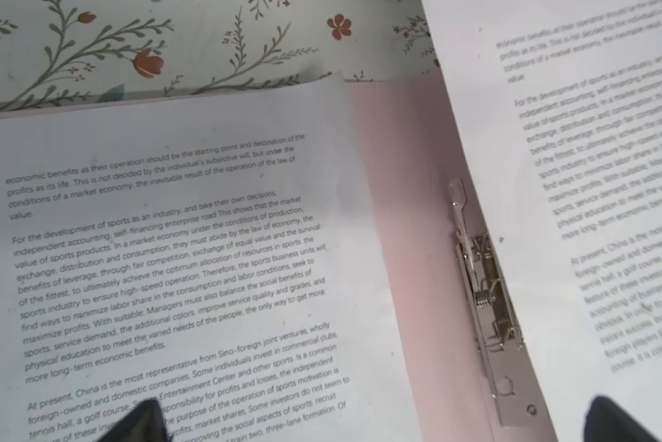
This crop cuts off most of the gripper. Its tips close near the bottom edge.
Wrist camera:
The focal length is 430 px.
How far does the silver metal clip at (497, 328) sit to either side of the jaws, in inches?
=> right 2.9 inches
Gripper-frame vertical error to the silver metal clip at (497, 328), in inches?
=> down 3.7 inches
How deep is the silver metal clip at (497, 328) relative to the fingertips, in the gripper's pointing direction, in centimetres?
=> 12.1 centimetres
